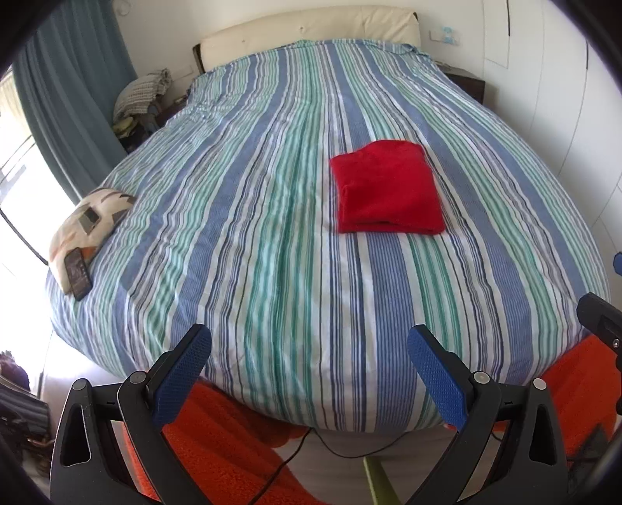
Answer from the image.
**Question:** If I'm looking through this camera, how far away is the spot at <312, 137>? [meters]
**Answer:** 0.602 meters

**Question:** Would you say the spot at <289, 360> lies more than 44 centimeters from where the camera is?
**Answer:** No

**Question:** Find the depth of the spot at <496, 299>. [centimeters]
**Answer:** 26.6 centimeters

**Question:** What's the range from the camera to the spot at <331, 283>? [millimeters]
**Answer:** 339 millimeters

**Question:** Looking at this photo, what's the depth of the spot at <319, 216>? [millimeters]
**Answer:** 426 millimeters

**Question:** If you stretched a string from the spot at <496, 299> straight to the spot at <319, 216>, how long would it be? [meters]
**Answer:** 0.329 meters

